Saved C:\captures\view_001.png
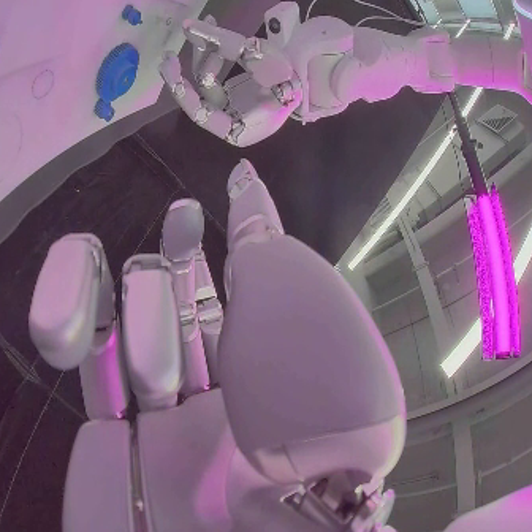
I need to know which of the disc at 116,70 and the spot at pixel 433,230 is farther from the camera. The spot at pixel 433,230
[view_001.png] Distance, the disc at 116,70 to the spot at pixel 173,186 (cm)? 58.6 centimetres
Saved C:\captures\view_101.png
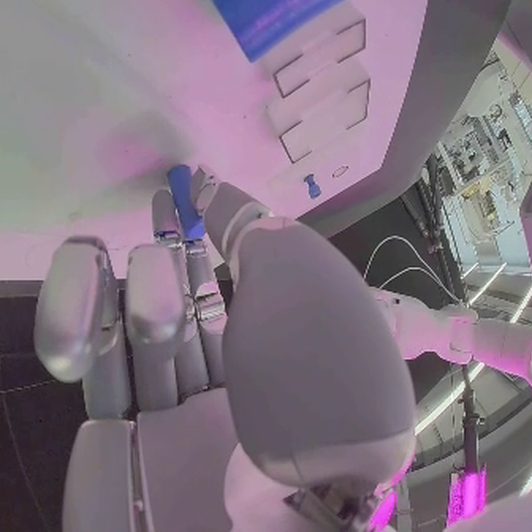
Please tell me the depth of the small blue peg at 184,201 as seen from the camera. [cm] 12.5 centimetres
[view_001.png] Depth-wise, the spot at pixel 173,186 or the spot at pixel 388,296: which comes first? The spot at pixel 173,186
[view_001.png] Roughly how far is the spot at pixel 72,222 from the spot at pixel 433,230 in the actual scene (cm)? 341.5 centimetres
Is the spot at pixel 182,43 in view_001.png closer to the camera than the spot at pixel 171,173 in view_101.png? No
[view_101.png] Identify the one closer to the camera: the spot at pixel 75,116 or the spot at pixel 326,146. The spot at pixel 75,116
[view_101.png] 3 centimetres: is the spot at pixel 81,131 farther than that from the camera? Yes
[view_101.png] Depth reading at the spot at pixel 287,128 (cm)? 12.8 centimetres
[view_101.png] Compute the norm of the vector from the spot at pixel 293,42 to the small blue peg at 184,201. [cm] 9.7 centimetres
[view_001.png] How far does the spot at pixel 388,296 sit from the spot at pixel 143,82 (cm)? 293.3 centimetres
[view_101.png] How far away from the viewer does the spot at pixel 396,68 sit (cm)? 13.0 centimetres
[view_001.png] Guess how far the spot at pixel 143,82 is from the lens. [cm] 24.5 centimetres
